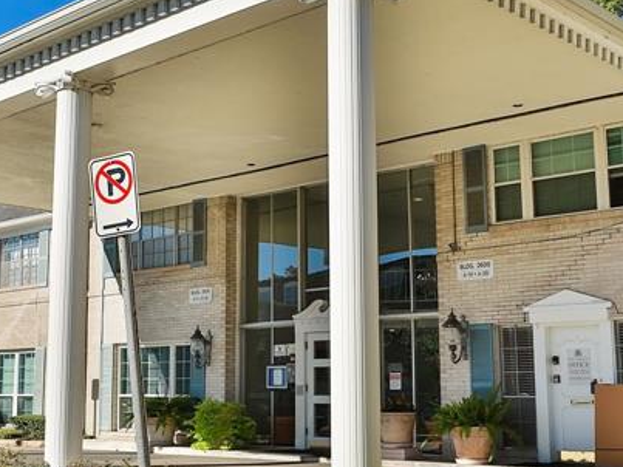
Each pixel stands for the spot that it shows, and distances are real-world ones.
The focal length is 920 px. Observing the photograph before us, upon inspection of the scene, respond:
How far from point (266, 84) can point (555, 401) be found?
22.0 ft

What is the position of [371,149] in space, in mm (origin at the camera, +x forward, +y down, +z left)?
(8514, -776, -547)

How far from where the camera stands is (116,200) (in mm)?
5268

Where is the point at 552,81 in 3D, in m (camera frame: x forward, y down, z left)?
(13.03, -2.12, -3.35)

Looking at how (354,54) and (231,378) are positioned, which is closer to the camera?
(354,54)

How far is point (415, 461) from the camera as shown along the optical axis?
15140 mm

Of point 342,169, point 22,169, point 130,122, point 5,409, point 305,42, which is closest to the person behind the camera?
point 342,169

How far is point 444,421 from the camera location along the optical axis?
48.0 feet

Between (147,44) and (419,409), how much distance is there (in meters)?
8.65

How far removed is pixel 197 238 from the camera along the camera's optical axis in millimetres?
20581

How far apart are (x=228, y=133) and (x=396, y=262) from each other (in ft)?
13.3

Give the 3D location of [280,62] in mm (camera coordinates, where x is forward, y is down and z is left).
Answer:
(12179, -2260, 420)

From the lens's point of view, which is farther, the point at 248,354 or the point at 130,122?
the point at 248,354

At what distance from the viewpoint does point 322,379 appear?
18.2 m

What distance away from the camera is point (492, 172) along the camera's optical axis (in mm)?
15918

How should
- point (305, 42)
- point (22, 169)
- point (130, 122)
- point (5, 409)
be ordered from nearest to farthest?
point (305, 42), point (130, 122), point (22, 169), point (5, 409)

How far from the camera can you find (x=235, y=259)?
1992cm

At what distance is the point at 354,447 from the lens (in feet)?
26.4

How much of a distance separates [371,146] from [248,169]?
10.3m

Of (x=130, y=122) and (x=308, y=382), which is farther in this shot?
(x=308, y=382)

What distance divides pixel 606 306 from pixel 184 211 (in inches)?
406

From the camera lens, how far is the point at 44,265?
75.0 ft

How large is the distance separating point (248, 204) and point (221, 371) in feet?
12.1
